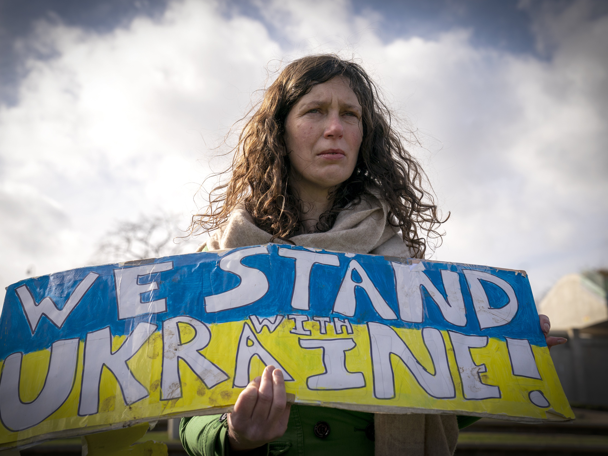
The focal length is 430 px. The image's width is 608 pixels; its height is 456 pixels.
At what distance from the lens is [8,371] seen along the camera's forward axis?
1.46 m

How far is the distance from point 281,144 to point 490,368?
127cm

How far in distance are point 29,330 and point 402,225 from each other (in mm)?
1563

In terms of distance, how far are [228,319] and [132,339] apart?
0.33 metres

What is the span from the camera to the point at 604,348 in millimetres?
18366

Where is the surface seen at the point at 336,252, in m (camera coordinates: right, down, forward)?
(0.12, 0.09, 1.65)

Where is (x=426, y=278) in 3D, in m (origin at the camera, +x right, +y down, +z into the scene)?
(0.47, 0.20, 1.68)

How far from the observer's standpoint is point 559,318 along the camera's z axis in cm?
2165

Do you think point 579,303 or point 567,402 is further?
point 579,303

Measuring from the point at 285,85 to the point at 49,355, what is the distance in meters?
1.48

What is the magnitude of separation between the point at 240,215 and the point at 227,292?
0.38 metres

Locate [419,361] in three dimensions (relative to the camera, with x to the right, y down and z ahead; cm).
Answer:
(40, 46, 150)

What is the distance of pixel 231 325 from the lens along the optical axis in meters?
1.46

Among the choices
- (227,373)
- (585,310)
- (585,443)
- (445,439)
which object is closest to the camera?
(227,373)

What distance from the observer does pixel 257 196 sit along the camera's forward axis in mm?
1995

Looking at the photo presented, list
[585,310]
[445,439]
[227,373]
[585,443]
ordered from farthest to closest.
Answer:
[585,310] > [585,443] > [445,439] > [227,373]

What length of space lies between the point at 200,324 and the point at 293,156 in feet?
2.88

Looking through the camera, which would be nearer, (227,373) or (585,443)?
(227,373)

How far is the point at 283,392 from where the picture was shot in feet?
4.16

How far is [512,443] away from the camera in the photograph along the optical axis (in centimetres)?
723

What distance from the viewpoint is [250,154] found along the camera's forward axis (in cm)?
213

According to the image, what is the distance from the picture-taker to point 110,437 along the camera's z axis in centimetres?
147

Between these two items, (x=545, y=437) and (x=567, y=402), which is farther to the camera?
(x=545, y=437)
